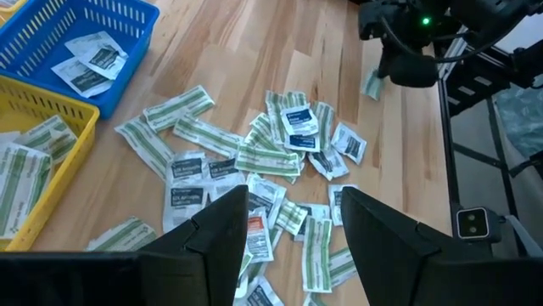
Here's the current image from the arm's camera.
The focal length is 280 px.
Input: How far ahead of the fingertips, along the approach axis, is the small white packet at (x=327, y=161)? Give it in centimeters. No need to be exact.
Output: The small white packet at (x=327, y=161) is 27 centimeters ahead.
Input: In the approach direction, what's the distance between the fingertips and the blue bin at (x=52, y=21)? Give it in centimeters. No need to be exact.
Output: About 25 centimeters along the axis.
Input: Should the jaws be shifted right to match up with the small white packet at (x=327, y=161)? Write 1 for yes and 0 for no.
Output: 1
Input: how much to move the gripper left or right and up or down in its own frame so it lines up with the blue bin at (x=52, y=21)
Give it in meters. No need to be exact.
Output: The alignment correction needed for the blue bin at (x=52, y=21) in the gripper's own frame is 0.26 meters left and 0.09 meters up.
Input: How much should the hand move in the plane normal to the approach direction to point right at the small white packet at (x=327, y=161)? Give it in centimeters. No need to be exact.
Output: To line the gripper up with the small white packet at (x=327, y=161) in its own frame, it should move 7 centimeters right and 9 centimeters down.
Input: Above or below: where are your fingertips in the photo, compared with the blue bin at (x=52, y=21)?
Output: The fingertips appear below the blue bin at (x=52, y=21) in the photo.
